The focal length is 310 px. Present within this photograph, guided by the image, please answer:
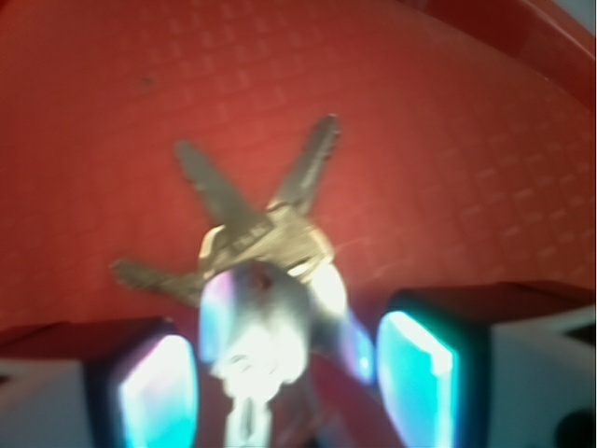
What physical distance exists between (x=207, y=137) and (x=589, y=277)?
110mm

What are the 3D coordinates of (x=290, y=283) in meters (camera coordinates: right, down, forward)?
(0.002, 0.012, 0.069)

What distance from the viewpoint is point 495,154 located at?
0.079 m

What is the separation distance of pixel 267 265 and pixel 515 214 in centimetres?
6.6

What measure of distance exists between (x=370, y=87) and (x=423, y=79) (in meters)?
0.015

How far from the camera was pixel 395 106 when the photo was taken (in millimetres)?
82

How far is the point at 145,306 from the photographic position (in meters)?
0.077

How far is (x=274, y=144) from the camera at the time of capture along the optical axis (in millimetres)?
82

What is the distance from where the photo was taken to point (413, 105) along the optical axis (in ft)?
0.269

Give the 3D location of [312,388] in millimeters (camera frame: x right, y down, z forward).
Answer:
(7, 37, 70)

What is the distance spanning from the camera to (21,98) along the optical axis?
87 millimetres

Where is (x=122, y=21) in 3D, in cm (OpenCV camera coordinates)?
(-5.0, -6.4, 8.9)

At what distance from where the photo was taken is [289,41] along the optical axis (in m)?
0.086

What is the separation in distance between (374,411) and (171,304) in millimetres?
55

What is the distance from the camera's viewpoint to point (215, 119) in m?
0.083

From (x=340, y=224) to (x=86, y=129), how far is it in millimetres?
76

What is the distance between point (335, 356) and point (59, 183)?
8.7 cm

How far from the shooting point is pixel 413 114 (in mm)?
82
